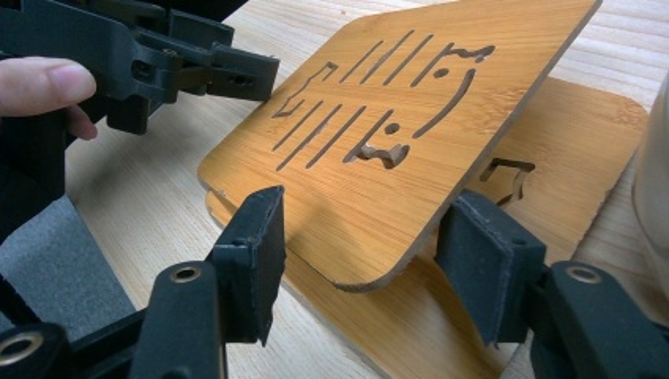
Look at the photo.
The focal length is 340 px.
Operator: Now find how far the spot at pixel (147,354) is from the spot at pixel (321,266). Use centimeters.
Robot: 5.8cm
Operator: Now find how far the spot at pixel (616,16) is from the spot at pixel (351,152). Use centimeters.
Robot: 16.0cm
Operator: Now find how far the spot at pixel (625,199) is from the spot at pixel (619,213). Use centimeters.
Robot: 0.7cm
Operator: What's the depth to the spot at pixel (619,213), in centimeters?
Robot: 12.4cm
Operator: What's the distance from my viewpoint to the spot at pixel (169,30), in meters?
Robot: 0.215m
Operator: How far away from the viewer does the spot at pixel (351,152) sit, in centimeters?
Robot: 12.8cm
